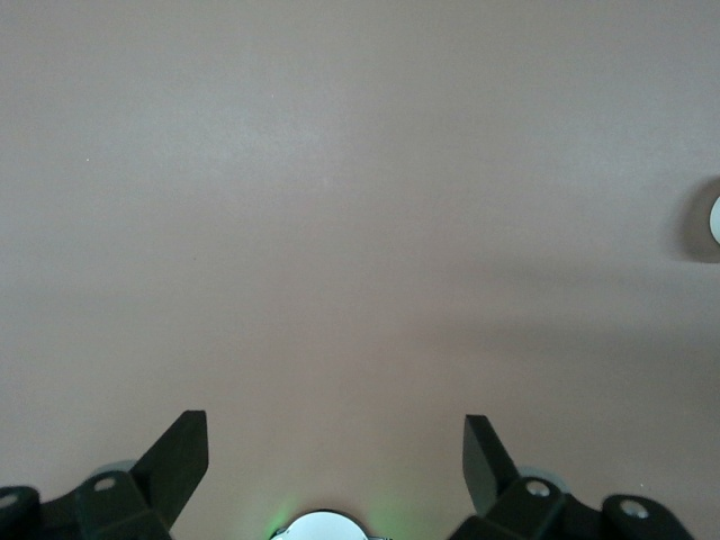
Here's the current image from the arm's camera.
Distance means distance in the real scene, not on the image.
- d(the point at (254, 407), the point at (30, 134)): 52 cm.
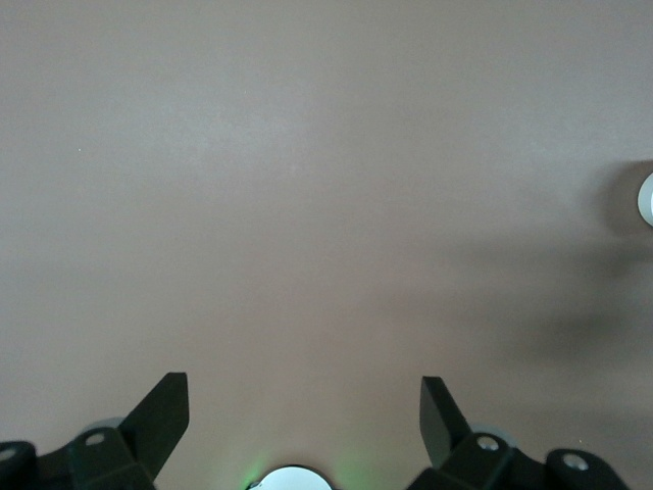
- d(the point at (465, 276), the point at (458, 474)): 57 cm.
